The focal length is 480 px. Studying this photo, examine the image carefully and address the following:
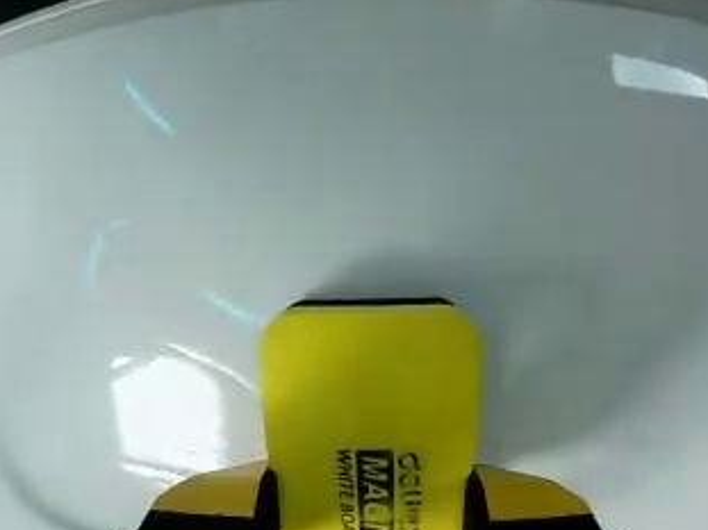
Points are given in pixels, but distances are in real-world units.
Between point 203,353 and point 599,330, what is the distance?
11.5cm

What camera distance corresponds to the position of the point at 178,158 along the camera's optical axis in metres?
0.133

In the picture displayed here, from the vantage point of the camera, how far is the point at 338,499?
9.6 centimetres

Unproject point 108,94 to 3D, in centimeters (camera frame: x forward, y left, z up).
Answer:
(13.5, 8.0, 5.5)

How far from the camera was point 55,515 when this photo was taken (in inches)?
5.49

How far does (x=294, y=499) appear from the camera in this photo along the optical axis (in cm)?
9.6

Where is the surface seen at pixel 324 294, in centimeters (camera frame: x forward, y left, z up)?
(13.0, 0.8, -0.8)

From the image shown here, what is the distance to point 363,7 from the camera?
0.127 meters

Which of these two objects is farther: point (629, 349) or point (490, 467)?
point (629, 349)

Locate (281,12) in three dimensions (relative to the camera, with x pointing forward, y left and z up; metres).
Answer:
(0.129, 0.022, 0.076)

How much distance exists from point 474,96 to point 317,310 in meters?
0.075

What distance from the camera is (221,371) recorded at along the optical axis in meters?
0.133

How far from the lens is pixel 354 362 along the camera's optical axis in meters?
0.097

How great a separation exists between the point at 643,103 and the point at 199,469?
0.178m

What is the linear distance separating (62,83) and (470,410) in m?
0.162

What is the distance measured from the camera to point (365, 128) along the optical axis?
0.128 metres

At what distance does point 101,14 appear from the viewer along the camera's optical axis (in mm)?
134

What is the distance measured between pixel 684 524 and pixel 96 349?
0.211m

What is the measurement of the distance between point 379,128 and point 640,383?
0.109m

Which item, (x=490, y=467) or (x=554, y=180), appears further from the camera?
(x=554, y=180)

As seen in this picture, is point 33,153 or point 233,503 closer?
point 233,503
